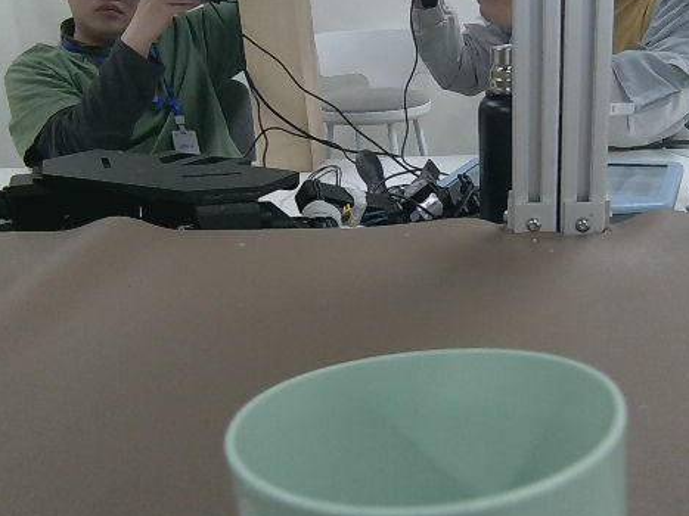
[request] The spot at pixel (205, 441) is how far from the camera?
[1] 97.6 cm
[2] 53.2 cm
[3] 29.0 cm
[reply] [3] 29.0 cm
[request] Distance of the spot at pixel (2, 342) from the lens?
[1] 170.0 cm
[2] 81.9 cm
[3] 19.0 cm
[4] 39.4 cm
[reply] [4] 39.4 cm
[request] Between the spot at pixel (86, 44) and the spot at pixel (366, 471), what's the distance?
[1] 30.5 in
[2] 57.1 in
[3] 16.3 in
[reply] [2] 57.1 in
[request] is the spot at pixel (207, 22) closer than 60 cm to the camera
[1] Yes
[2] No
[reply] [2] No
